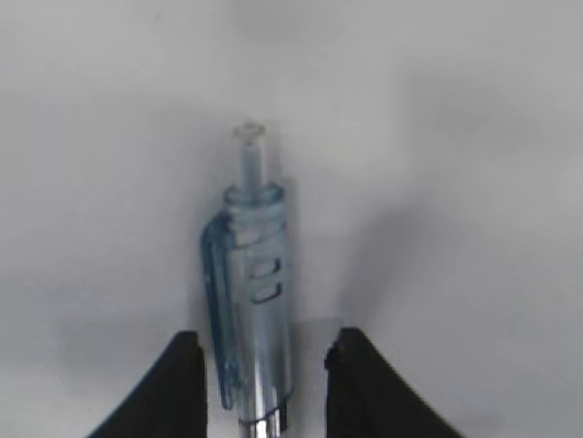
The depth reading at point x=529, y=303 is 124 mm.
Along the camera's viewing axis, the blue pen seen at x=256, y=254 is 108 mm out.
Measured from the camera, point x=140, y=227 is 114 mm away.
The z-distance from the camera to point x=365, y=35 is 101 mm.
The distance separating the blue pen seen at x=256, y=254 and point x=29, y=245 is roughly 44 mm.
